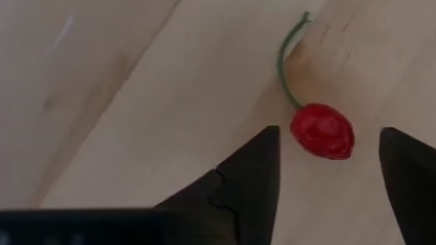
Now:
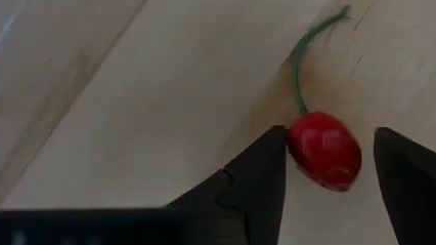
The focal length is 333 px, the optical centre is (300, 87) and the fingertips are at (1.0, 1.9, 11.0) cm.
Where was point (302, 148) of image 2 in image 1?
[301, 132]
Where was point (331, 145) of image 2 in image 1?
[326, 128]
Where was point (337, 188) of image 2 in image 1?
[334, 158]
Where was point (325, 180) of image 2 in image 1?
[323, 154]
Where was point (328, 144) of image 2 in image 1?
[323, 127]
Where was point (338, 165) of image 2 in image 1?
[334, 141]
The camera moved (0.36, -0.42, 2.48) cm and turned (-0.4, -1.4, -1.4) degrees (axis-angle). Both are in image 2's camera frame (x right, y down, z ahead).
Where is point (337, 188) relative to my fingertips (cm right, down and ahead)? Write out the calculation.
Match in image 1: (334, 158)
Lens distortion: small
With the camera's turn undone = (334, 158) rotated by (0.4, 1.4, 1.4) degrees = (340, 157)
Parallax in y = 157 − 188 = -31 px
Pixels from centre = 157 − 87 = 70 px
Depth = (focal length × move down − pixels from centre × move ahead) ÷ parallax = (333 × (-0.42) − 70 × 2.48) ÷ (-31) = (-139.86 − 173.6) ÷ (-31) = -313.46 ÷ (-31) = 10.1 cm
Right of the camera = (x − centre x) × depth ÷ focal length = (337 − 300) × 10.1 ÷ 333 = 1.1 cm
Down from the camera = (y − centre y) × depth ÷ focal length = (188 − 87) × 10.1 ÷ 333 = 3.1 cm
From the fingertips = (right, down, depth) − fingertips = (1.1, 3.1, 10.1) − (1.0, 1.9, 11.0) = (0.1, 1.2, -0.9) cm
If I closed now, would that point be between the fingertips? yes
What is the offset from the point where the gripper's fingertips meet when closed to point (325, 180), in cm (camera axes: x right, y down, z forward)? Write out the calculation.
Match in image 1: (323, 154)
Lens distortion: small
With the camera's turn undone = (323, 154) rotated by (0.4, 1.4, 1.4) degrees = (330, 152)
Parallax in y = 152 − 180 = -28 px
Pixels from centre = 152 − 87 = 65 px
Depth = (focal length × move down − pixels from centre × move ahead) ÷ parallax = (333 × (-0.42) − 65 × 2.48) ÷ (-28) = (-139.86 − 161.2) ÷ (-28) = -301.06 ÷ (-28) = 10.8 cm
Right of the camera = (x − centre x) × depth ÷ focal length = (325 − 300) × 10.8 ÷ 333 = 0.8 cm
Down from the camera = (y − centre y) × depth ÷ focal length = (180 − 87) × 10.8 ÷ 333 = 3.0 cm
From the fingertips = (right, down, depth) − fingertips = (0.8, 3.0, 10.8) − (1.0, 1.9, 11.0) = (-0.2, 1.1, -0.2) cm
If I closed now, would that point be between the fingertips? maybe
